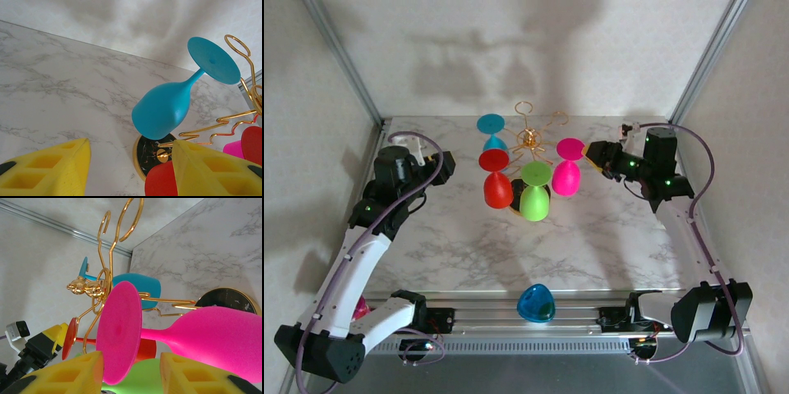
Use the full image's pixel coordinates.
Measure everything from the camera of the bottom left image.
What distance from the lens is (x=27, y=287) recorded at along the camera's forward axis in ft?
2.339

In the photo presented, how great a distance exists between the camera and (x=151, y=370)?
0.226 m

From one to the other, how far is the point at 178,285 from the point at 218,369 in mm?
469

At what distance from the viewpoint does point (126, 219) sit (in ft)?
2.180

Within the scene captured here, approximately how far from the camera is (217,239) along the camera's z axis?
1.391 feet

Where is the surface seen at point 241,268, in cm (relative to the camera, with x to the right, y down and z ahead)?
(24.5, -6.5, 35.1)

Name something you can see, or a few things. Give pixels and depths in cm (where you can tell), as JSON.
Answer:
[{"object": "pink wine glass", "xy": [220, 338]}, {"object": "pink foot disc", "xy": [121, 330], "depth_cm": 11.7}]

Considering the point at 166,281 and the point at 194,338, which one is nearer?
the point at 194,338

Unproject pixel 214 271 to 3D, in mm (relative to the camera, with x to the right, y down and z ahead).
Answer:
(215, -67, 411)

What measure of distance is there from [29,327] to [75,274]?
32.3 centimetres

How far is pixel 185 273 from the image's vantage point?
1.645ft

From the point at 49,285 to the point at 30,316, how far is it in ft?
0.520

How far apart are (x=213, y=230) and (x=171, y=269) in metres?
0.177

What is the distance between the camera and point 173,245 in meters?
0.588

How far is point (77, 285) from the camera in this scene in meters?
0.206

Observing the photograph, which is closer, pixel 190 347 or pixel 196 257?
pixel 190 347

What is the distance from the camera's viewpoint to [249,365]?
0.153m

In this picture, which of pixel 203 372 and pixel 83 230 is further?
pixel 83 230
